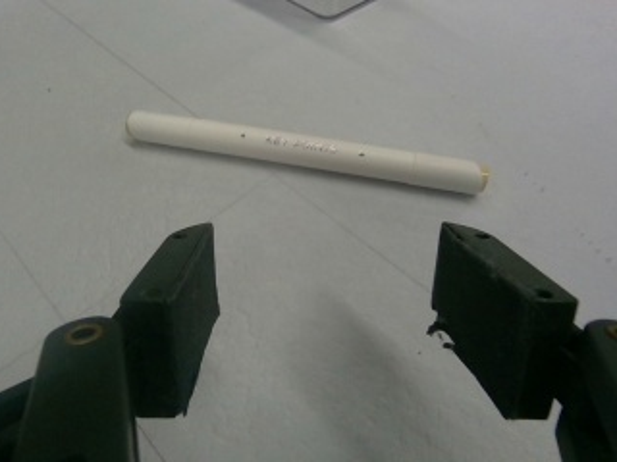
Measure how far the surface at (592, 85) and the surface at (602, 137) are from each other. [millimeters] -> about 39 mm
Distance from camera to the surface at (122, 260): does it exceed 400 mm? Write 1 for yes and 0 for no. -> 0
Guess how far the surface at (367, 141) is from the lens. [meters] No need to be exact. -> about 0.18 m
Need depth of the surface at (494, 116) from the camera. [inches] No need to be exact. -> about 8 in
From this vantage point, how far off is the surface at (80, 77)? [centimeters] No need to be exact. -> about 20 cm
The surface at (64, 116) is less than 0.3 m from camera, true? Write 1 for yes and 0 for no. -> 1
